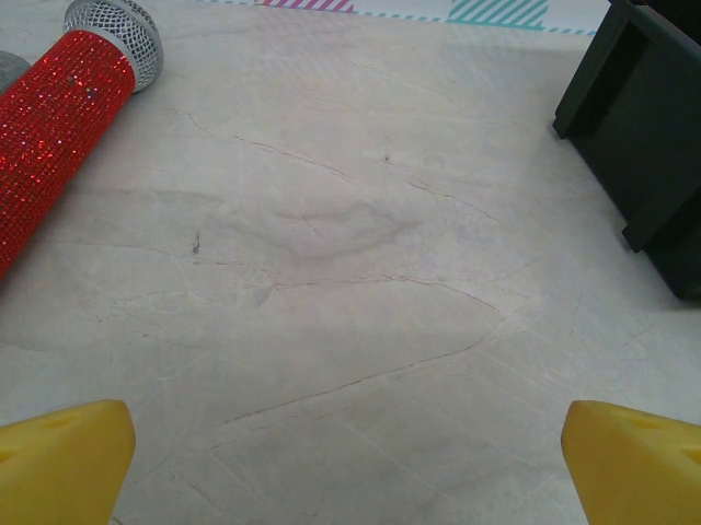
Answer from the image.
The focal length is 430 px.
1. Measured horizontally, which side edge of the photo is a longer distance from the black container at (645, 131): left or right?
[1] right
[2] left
2
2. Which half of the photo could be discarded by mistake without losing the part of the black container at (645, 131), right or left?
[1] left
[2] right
1
